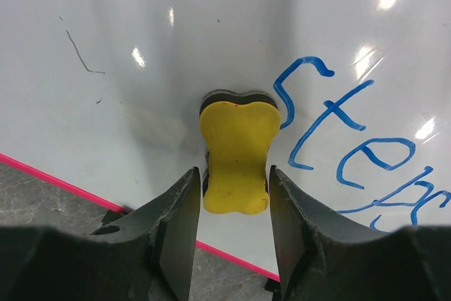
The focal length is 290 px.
In Hebrew reading order, which of the yellow eraser near (240, 117) or the blue writing near (363, 148) would be read last?
The yellow eraser
If this photo were mirrored horizontally, which would appear on the right, the blue writing near (363, 148) or the yellow eraser near (240, 117)?
The yellow eraser
A crop window starts centred on the image; to move it farther from the glossy whiteboard near (385, 59), should it slide right or left?
Left
